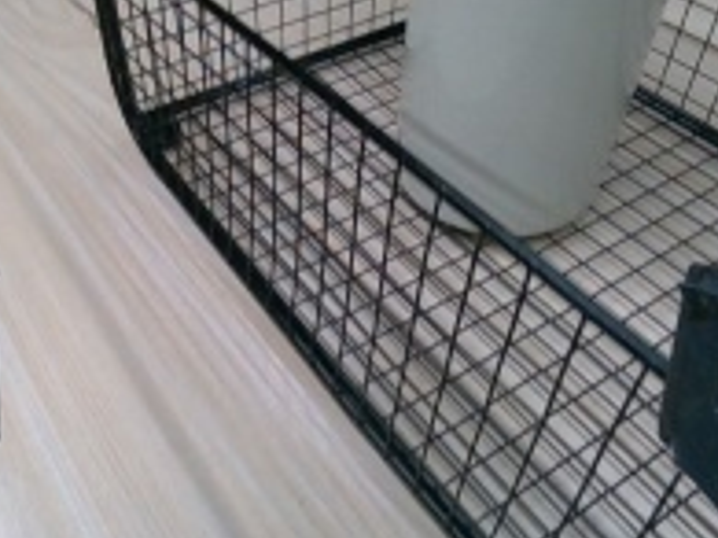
> For the point at (53, 145) and the point at (469, 152), how much farther from the camera is the first, in centimeters?
5.9 cm
> Tell me which of the point at (171, 381) and the point at (211, 215) is more distant from the lens.
the point at (211, 215)
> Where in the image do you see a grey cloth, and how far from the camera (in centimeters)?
no grey cloth in this image
